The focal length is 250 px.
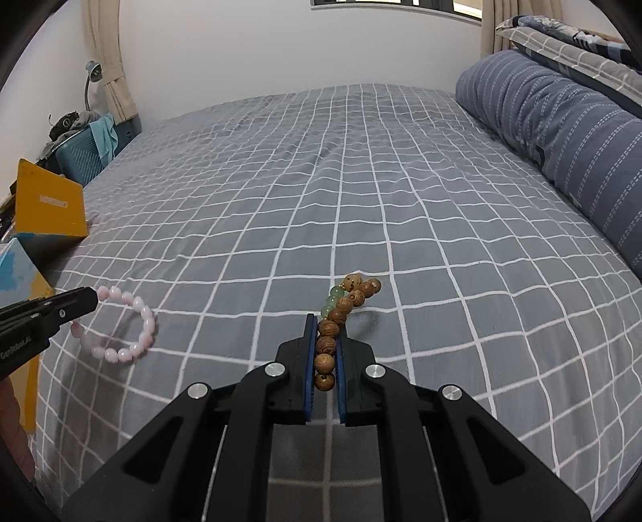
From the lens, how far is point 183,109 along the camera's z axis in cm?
86.5

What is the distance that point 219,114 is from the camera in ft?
2.498

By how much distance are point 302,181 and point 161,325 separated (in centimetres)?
26.2

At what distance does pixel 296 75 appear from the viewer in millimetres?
786

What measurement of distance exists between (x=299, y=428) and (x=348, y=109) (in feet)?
2.532

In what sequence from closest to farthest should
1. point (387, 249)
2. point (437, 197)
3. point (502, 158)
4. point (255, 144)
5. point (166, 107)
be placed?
point (387, 249)
point (437, 197)
point (502, 158)
point (255, 144)
point (166, 107)

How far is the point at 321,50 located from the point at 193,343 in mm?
1044

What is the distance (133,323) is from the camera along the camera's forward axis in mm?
165

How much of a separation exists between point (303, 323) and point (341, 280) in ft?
0.155

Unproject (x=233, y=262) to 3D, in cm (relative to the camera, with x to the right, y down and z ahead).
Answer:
(-8.8, 0.1, 21.8)

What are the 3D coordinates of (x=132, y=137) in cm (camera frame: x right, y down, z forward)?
(-104.9, -66.6, 88.3)

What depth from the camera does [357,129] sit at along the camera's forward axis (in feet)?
1.768

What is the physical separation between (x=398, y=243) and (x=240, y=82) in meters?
1.038

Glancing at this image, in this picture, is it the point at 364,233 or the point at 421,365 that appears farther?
the point at 364,233

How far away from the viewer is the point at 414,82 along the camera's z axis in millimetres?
760

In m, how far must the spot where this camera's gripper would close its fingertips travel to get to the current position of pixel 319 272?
0.076

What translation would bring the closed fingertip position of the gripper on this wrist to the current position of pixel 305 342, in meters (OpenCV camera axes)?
(-0.010, -0.006, -0.039)

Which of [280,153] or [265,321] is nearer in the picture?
[265,321]

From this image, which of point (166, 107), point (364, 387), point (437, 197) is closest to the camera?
point (364, 387)

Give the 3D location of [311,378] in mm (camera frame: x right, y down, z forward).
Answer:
(-5, 38, 74)

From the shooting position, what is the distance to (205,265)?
217mm

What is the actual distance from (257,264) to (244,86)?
3.283ft

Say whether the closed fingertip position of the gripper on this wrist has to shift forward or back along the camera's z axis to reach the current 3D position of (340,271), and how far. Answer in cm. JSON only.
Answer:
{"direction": "forward", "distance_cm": 6.9}

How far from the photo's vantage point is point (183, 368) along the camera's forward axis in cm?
13.8

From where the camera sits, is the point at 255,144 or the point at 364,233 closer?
the point at 364,233

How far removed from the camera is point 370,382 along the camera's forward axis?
0.068 metres

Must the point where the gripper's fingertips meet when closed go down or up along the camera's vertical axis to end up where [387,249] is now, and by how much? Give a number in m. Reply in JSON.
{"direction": "up", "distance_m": 0.047}
